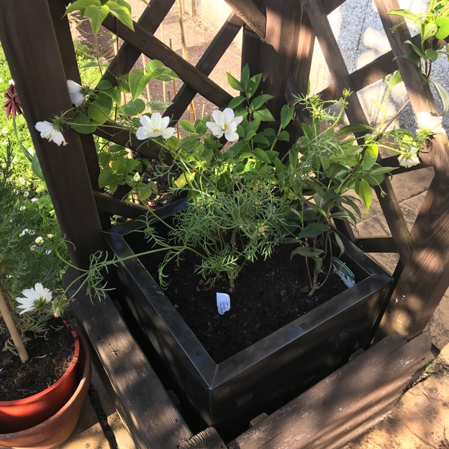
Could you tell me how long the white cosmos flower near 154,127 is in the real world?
0.07 m.
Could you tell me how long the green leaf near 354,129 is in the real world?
0.07 m.
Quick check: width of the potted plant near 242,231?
0.75 m.
